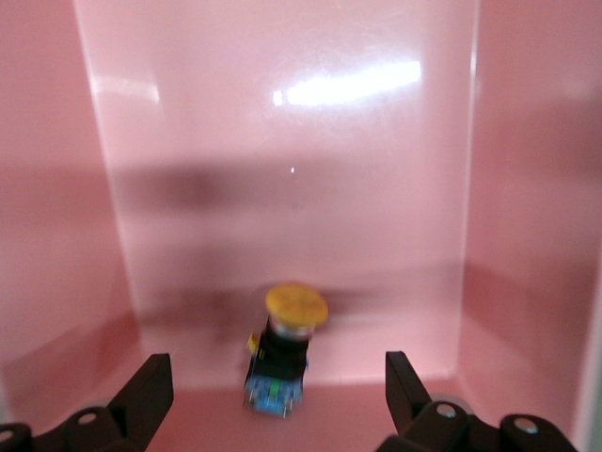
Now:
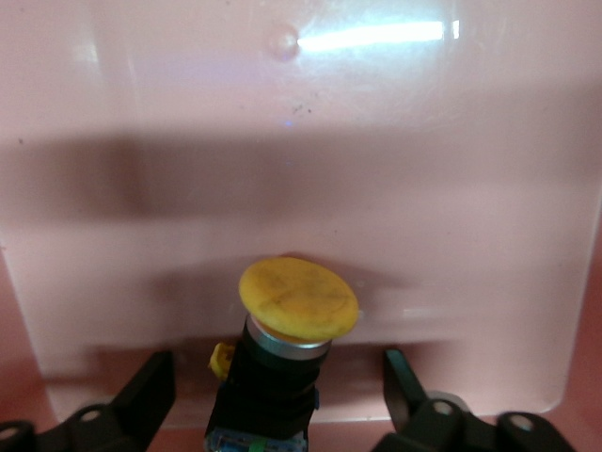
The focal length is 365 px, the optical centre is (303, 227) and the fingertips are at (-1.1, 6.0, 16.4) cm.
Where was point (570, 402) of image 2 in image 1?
[461, 368]
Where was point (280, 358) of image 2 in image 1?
[286, 340]
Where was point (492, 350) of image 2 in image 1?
[411, 334]
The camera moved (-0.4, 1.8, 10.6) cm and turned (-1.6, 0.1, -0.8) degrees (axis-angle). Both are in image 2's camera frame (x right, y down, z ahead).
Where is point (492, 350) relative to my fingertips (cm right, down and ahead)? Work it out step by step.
Same point in image 1: (411, 334)
Lens distortion: small
Corrected for the turn = (411, 334) rotated by (1.6, -0.1, 0.8) degrees = (408, 324)
Parallax in x = 408 − 492 = -84 px
Pixels from centre = 408 − 303 = 105 px
Depth = (focal length × move right − pixels from centre × move ahead) ÷ parallax = (365 × (-0.4) − 105 × 10.6) ÷ (-84) = (-146 − 1113) ÷ (-84) = -1259 ÷ (-84) = 15.0 cm
Right of the camera = (x − centre x) × depth ÷ focal length = (492 − 303) × 15.0 ÷ 365 = 7.8 cm
Down from the camera = (y − centre y) × depth ÷ focal length = (350 − 227) × 15.0 ÷ 365 = 5.1 cm
From the fingertips = (right, down, depth) − fingertips = (7.8, 5.1, 15.0) − (-1.1, 6.0, 16.4) = (8.9, -0.9, -1.4) cm
Would the fingertips close on that exact spot? no
